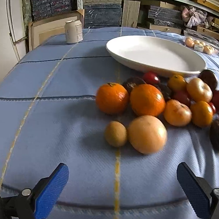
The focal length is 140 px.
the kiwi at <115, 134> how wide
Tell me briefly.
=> Maybe 2.8 cm.
